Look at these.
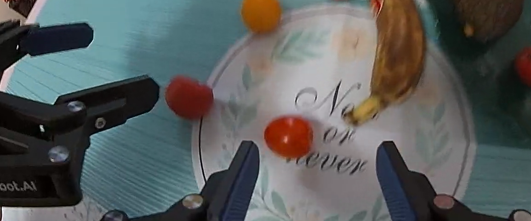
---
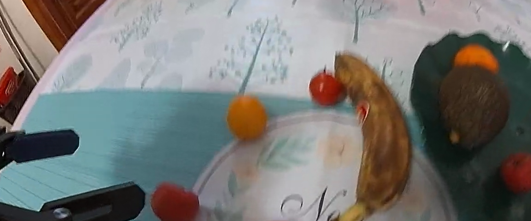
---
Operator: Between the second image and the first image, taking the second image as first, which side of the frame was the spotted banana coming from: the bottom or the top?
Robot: the bottom
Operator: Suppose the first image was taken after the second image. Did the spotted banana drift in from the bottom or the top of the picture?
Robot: the bottom
